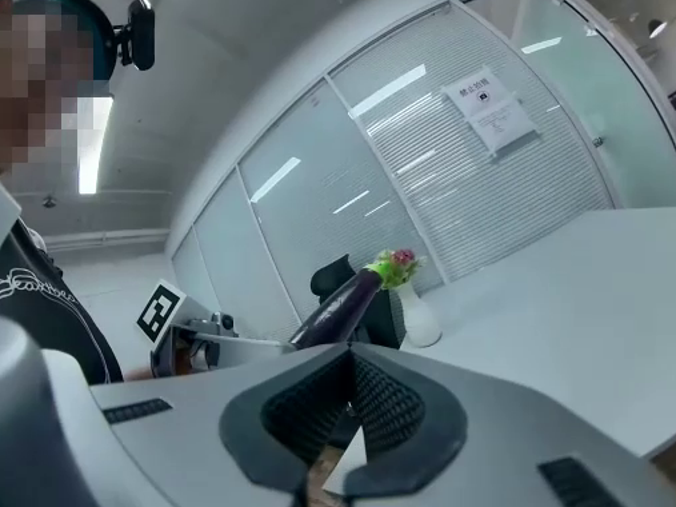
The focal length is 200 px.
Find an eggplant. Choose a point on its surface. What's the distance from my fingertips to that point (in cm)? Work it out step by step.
Where the fingertips would meet: pixel (343, 341), depth ≈ 10.7 cm
Eggplant: pixel (338, 316), depth ≈ 17.4 cm
Ahead = object depth - fingertip depth = 17.4 - 10.7 = 6.7 cm
Right of the fingertips ≈ -0.9 cm
Down from the fingertips ≈ 1.0 cm
Distance = √(ahead² + right² + down²) = √(6.7² + (-0.9)² + 1.0²) = 6.8 cm
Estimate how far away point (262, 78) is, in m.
1.484
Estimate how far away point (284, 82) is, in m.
1.387
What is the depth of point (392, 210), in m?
1.143
